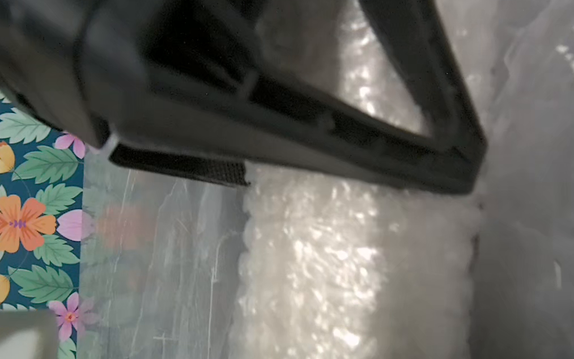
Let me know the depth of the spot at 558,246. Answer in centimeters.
~9.5 cm.
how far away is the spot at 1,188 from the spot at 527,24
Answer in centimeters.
~62.0 cm.
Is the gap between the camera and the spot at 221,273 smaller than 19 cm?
No.
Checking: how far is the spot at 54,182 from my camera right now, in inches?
~22.4 in.
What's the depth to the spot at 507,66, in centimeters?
~11.2 cm.
